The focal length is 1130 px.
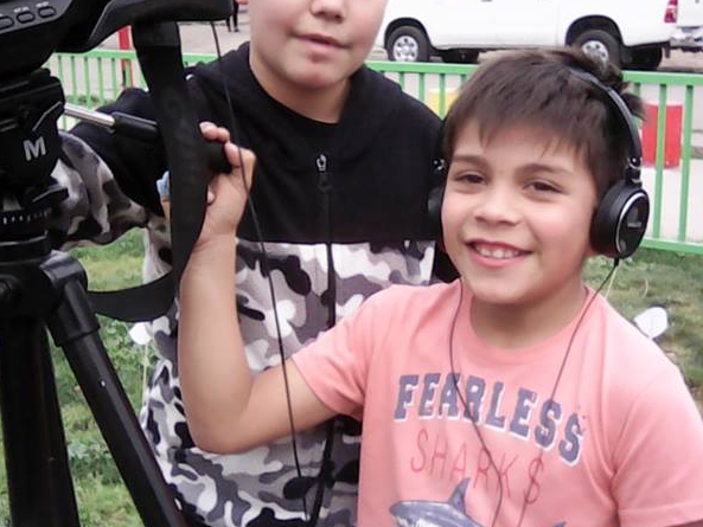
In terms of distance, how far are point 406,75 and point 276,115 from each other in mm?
5574

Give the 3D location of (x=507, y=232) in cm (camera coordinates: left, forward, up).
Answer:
(-17, 120, 3)

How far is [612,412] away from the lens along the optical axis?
116cm

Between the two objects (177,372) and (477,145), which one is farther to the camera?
(177,372)

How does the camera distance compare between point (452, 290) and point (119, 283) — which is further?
point (119, 283)

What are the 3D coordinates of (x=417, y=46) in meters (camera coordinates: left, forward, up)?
(-0.87, 14.70, 2.83)

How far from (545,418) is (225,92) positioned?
0.55m

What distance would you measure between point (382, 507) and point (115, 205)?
0.49m

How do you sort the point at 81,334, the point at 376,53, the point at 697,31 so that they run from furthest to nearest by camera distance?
the point at 376,53 → the point at 697,31 → the point at 81,334

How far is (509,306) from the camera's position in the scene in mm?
1260

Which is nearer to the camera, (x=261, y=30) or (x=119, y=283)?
(x=261, y=30)

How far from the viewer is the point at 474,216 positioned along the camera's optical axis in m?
1.21

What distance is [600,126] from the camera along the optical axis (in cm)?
123

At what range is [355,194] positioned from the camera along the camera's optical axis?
56.7 inches

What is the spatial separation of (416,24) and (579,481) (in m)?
13.8

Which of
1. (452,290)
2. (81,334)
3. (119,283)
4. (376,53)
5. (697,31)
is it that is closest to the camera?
(81,334)

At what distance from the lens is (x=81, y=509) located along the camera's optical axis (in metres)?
3.30

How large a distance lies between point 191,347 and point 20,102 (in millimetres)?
349

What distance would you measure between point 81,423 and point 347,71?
9.16ft

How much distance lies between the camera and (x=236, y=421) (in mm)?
1320

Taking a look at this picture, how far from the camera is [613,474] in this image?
1.16 meters

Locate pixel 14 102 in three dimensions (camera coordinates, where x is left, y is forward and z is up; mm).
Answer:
(319, 1086, 153)

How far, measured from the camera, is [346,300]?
4.77ft
